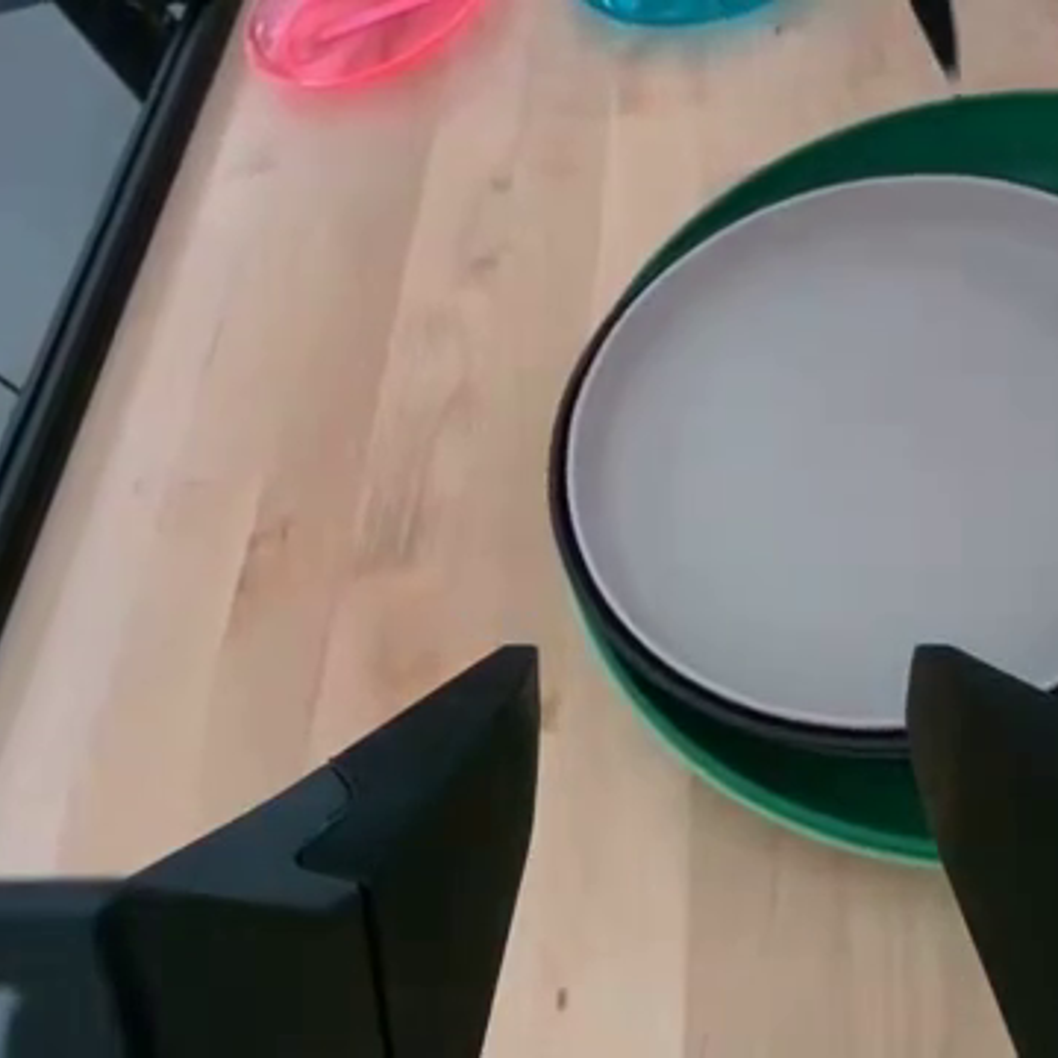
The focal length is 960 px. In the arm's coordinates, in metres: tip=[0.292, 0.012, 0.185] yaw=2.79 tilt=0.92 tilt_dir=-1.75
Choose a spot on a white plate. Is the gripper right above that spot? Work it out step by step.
White plate: pixel (912, 442)
Where the gripper would land: (830, 949)
Gap right in the picture: about 0.042 m
Gap up in the picture: about 0.137 m
Picture right, in the arm's axes = (cos(yaw), sin(yaw)) = (cos(2.79), sin(2.79)) = (-0.939, 0.344)
Picture up, in the arm's axes = (-sin(yaw), cos(yaw)) = (-0.344, -0.939)
Move = gap right * picture right + gap up * picture up = 0.042 * (-0.939, 0.344) + 0.137 * (-0.344, -0.939) = (-0.087, -0.114) m
New position = tip + move = (0.292, 0.012) + (-0.087, -0.114) = (0.205, -0.102) m
Length of the move = sqrt((-0.087)^2 + (-0.114)^2) = 0.143 m
Lined up (within 0.02 m)? 0.143 >= 0.02, so no
